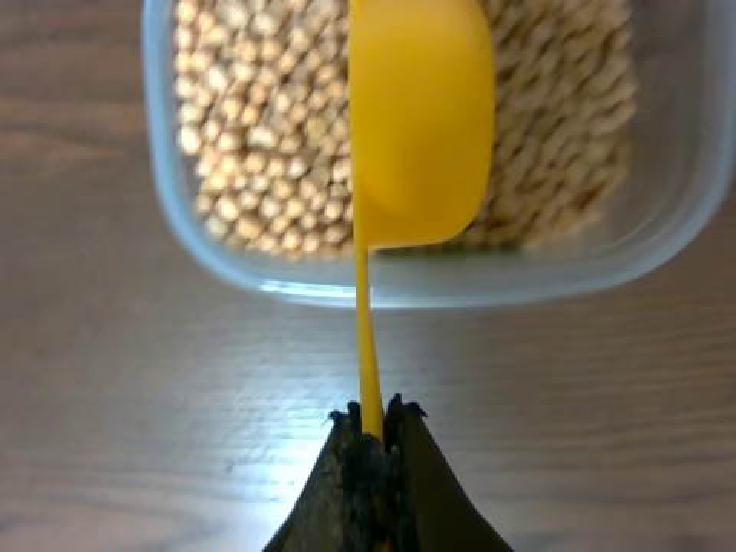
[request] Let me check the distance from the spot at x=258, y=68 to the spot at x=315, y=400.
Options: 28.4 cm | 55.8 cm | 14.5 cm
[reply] 14.5 cm
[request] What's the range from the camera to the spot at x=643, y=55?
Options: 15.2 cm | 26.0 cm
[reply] 15.2 cm
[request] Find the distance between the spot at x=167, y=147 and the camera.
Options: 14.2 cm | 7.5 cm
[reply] 14.2 cm
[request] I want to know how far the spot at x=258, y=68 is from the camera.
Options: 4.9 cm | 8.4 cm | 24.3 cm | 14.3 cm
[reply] 14.3 cm
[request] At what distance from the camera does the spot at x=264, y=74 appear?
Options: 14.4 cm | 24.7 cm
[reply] 14.4 cm
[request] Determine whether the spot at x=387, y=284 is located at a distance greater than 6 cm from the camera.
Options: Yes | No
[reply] Yes
